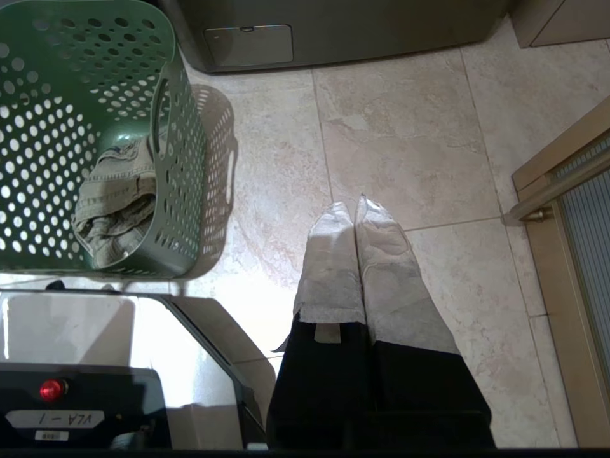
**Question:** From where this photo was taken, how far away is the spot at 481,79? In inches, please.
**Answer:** 33.5 inches

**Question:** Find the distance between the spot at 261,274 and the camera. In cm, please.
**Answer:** 77.4 centimeters

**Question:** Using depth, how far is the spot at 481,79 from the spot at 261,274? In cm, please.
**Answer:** 61.1 centimeters

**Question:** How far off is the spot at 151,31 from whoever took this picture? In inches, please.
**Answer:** 23.5 inches

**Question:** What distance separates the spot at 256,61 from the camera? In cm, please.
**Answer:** 82.0 centimeters

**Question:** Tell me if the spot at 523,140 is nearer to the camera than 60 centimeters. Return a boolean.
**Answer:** false

